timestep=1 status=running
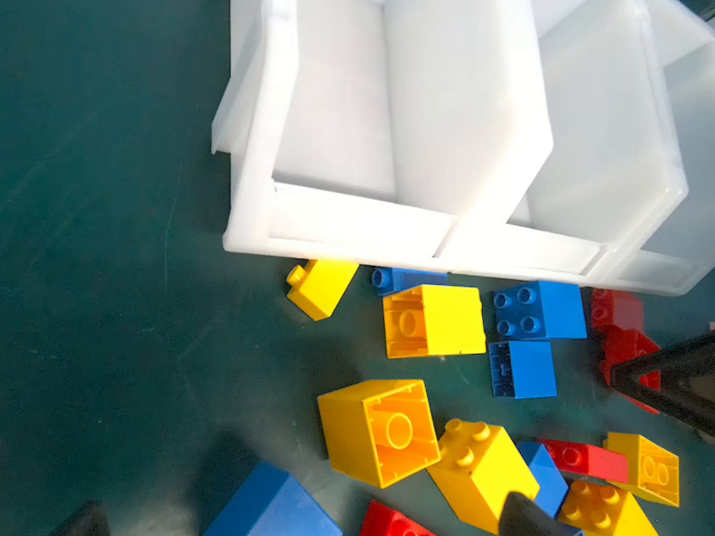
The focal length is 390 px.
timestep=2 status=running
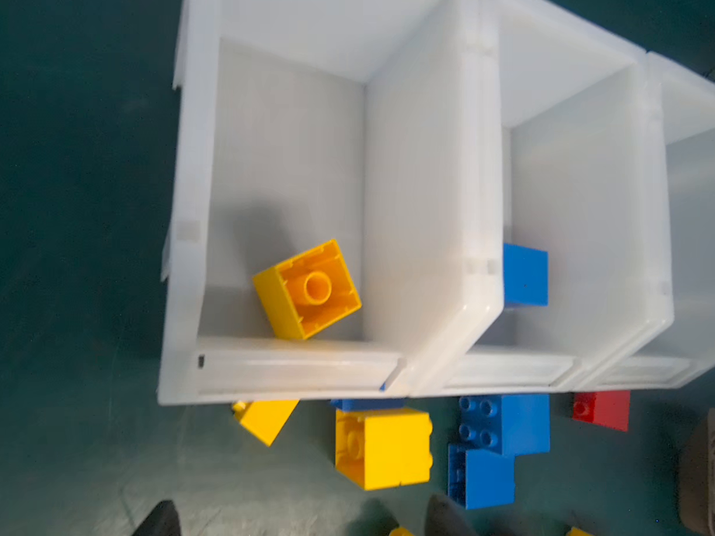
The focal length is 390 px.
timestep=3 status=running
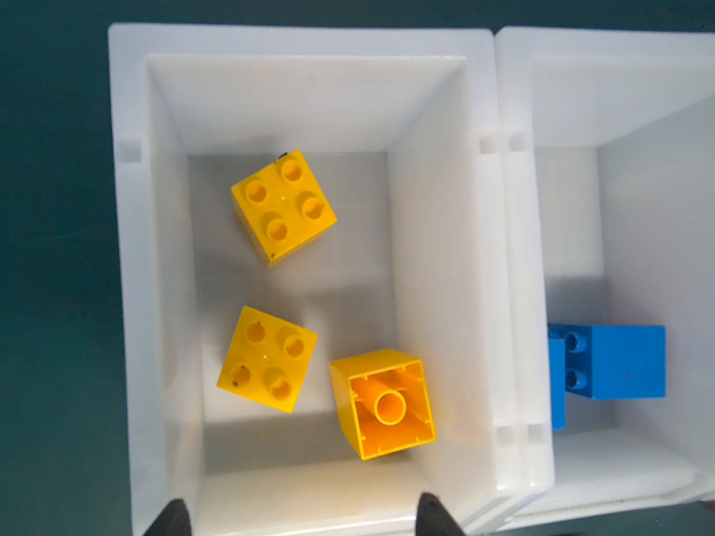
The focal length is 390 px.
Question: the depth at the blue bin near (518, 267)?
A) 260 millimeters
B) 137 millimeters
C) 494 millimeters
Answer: B)

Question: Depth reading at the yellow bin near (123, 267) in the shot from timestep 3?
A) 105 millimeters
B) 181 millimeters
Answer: A)

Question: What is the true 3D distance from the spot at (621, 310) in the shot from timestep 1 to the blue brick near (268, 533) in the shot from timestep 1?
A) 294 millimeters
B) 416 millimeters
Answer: A)

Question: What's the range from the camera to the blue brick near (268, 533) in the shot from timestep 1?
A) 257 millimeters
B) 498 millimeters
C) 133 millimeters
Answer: C)

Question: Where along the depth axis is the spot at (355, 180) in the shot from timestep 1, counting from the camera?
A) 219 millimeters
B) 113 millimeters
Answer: A)

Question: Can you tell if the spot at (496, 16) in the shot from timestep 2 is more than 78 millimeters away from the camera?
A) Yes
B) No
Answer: A)

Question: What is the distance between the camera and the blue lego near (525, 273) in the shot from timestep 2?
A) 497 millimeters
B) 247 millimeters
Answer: B)

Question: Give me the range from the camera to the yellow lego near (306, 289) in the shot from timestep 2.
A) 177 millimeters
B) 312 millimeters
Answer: A)

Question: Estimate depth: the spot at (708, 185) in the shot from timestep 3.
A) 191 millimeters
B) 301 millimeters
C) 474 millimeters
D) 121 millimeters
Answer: A)

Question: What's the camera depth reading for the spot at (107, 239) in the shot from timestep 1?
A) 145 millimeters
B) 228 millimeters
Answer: A)

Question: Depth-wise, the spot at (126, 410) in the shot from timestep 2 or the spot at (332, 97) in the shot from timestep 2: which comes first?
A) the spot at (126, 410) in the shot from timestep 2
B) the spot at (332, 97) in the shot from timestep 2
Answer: A)

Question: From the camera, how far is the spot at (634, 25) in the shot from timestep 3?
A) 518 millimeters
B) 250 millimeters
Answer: B)

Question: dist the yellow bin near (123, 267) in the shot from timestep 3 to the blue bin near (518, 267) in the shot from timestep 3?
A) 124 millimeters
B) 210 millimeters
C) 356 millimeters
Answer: A)

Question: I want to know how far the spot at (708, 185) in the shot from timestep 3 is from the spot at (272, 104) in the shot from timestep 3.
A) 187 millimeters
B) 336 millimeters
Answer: A)

